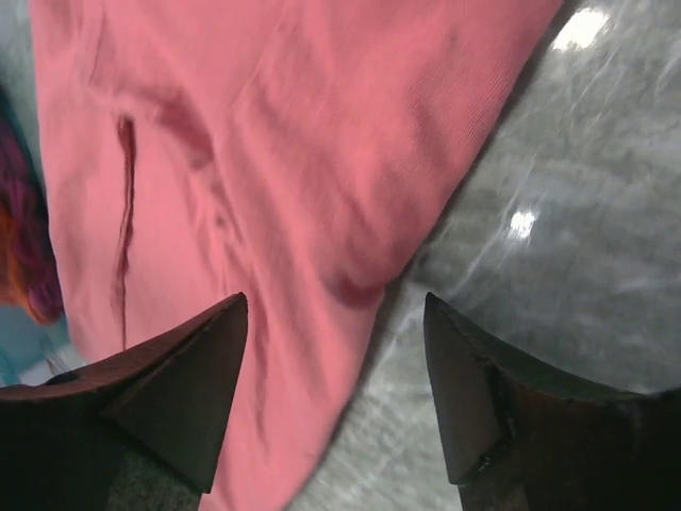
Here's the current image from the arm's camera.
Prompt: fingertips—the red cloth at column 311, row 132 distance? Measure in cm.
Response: 6 centimetres

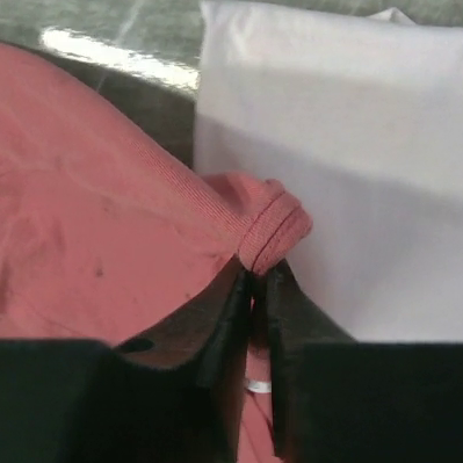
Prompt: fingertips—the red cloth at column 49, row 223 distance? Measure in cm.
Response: 20 centimetres

